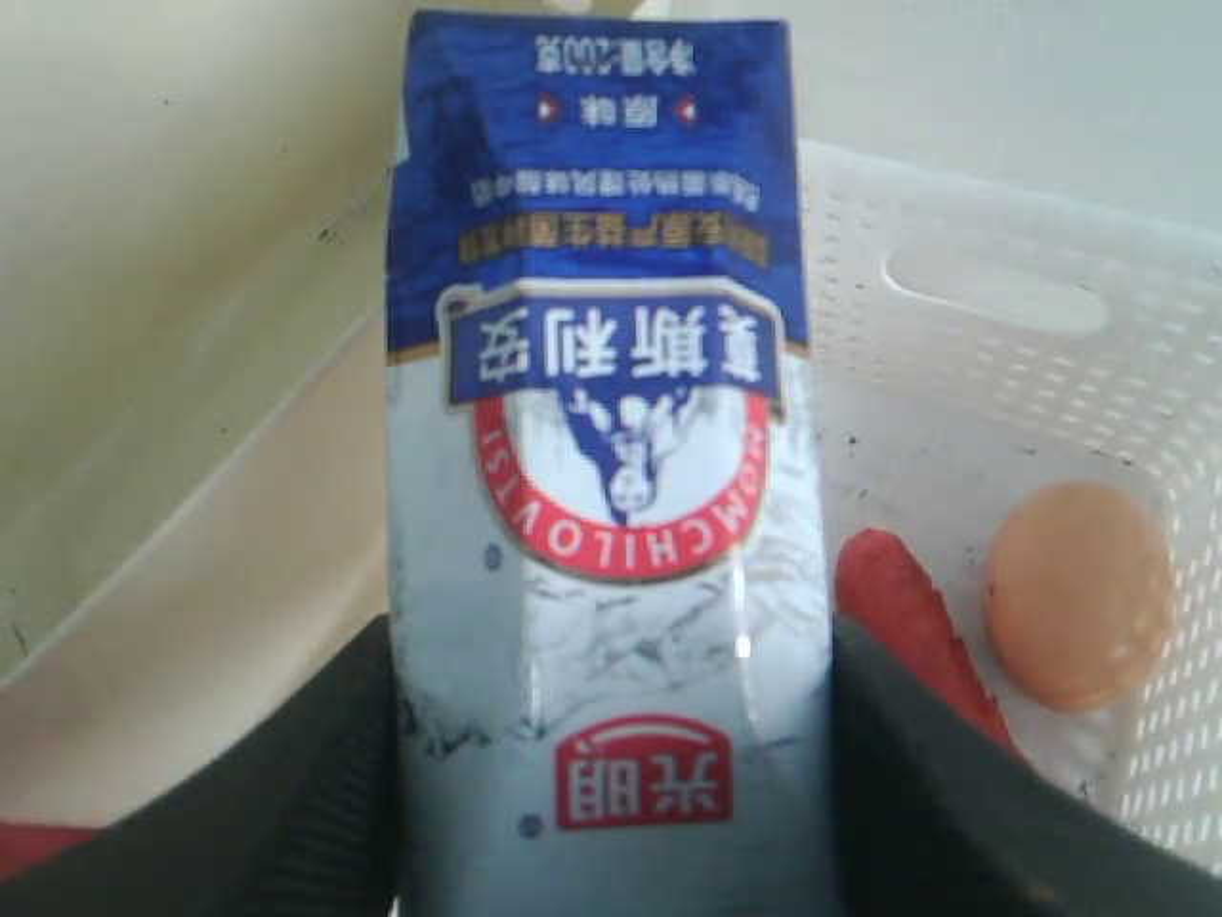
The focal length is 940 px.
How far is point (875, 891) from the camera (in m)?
0.091
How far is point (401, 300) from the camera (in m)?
0.103
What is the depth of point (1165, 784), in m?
0.206
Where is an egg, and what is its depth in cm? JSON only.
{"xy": [1079, 602], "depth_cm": 21.7}
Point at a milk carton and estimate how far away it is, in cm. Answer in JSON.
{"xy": [608, 572], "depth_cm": 9.0}
